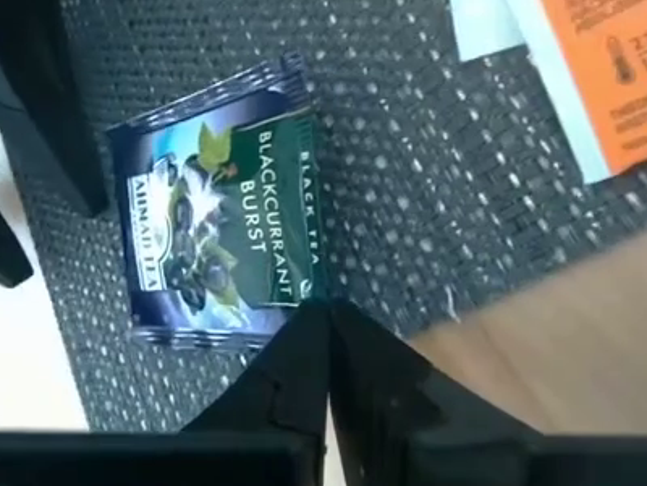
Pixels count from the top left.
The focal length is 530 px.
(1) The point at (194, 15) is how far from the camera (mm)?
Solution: 133 millimetres
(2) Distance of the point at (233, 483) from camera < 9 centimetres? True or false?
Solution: True
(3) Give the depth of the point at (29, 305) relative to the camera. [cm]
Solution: 17.5 centimetres
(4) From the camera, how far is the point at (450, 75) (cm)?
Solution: 10.1 centimetres
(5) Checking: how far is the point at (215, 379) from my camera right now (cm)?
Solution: 12.5 centimetres
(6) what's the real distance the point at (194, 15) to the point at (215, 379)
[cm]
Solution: 9.3 centimetres
